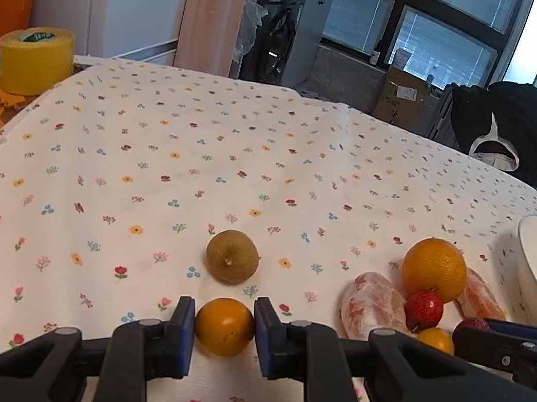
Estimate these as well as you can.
After a left-right flip of the picture, where would the small orange fruit at <224, 325> sit relative to the yellow tape roll: right or left?
left
Suppose an object were set at the exact midpoint of the brown round fruit at <232, 256> and the yellow tape roll. Would it show up left of the brown round fruit at <232, 256> in the image?
yes
A rangefinder aimed at the small orange fruit at <224, 325> accidentally measured the yellow tape roll instead. Is the resulting reading for the small orange fruit at <224, 325> too high or too low?
too high
Suppose the brown round fruit at <232, 256> and the yellow tape roll were aligned directly in front of the lens, one behind the other. Which would hide the other, the brown round fruit at <232, 256> or the yellow tape roll?
the brown round fruit
